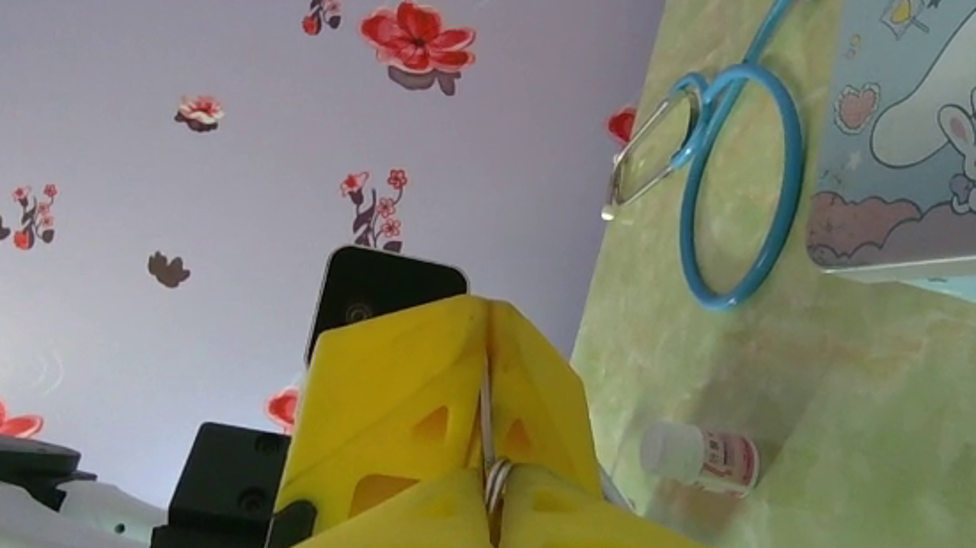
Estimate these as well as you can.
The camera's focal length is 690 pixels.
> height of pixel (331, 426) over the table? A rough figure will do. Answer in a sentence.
Relative to the table, the height of pixel (331, 426) is 8in.
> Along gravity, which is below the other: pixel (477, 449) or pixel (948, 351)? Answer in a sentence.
The one that's lower is pixel (948, 351).
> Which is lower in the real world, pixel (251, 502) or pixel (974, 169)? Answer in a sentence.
The one that's lower is pixel (974, 169).
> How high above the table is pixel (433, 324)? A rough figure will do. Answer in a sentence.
Measured up from the table, pixel (433, 324) is at 7in.
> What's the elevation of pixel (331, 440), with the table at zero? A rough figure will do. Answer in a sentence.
Pixel (331, 440) is 8in above the table.
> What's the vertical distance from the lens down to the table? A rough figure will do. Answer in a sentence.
The camera is 8in above the table.
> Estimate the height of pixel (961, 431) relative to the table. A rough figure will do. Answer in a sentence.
Relative to the table, the height of pixel (961, 431) is 0in.
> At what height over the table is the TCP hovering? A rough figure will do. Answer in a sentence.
To bring its tips level with the table, the hand must descend 7in.
